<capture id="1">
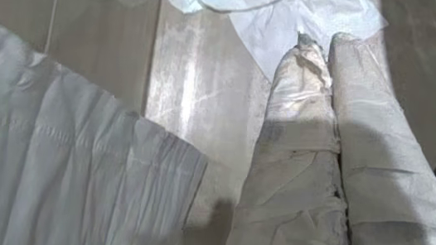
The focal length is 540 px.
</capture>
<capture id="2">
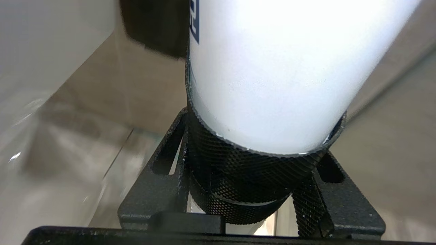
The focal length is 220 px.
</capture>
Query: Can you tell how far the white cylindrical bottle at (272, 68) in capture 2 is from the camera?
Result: It's 4.3 cm away.
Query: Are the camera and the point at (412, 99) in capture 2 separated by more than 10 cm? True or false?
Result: True
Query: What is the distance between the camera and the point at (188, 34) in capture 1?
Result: 68.8 cm or so.
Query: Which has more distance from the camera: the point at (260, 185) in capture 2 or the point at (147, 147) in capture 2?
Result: Probably the point at (147, 147) in capture 2.
